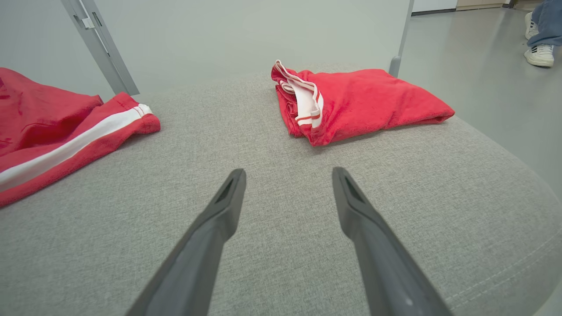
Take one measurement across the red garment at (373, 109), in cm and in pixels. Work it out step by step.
Physical size ≈ 22.5 cm
Edges: (279, 101), (449, 117)
Size in the image = √((449 - 279)² + (117 - 101)²) = 171 px
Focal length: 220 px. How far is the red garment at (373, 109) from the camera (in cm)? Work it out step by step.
Distance = focal length × physical size / size in the image = 220 × 22.5 / 171 = 28.9 cm
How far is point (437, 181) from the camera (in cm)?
21.4
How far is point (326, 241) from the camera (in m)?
0.177
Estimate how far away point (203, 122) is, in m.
0.297
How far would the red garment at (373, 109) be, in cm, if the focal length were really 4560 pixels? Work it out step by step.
Distance = focal length × physical size / size in the image = 4560 × 22.5 / 171 = 600.0 cm
